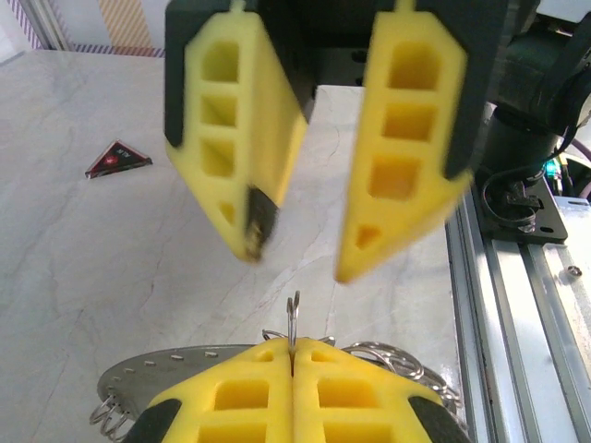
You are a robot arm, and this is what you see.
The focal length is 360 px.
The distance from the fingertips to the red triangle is 0.38 metres.
